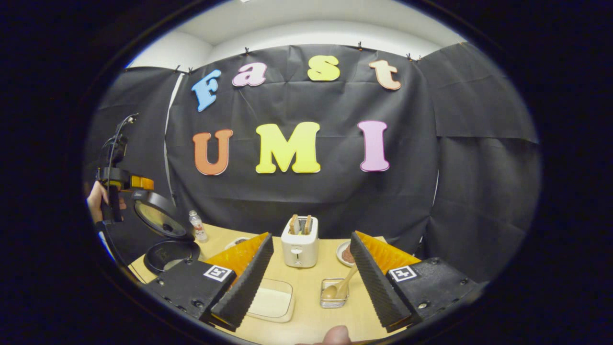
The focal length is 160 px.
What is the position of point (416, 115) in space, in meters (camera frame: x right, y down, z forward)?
(0.692, -0.442, 0.743)

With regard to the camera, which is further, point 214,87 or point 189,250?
point 214,87

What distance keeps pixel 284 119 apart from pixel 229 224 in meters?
0.817

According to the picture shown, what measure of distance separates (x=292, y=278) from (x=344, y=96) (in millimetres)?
1049

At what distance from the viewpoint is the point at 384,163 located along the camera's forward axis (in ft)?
2.563

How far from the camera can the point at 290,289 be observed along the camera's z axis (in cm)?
37.7

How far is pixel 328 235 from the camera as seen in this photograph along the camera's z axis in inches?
32.61

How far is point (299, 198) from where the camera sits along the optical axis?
81.9cm

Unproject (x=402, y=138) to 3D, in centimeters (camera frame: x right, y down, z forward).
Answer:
(55.1, -25.0, 76.5)

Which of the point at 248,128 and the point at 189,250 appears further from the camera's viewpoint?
the point at 248,128

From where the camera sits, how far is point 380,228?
0.807 metres

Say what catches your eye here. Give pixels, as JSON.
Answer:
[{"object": "table", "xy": [306, 326]}, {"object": "chopstick holder", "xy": [334, 297]}]

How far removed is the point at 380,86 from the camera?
75.9cm

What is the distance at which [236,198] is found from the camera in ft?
2.743

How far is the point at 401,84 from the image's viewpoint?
0.739m

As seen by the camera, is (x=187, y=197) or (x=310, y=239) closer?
(x=310, y=239)

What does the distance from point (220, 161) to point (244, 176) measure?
0.634 feet

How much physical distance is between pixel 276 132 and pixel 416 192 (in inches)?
36.71
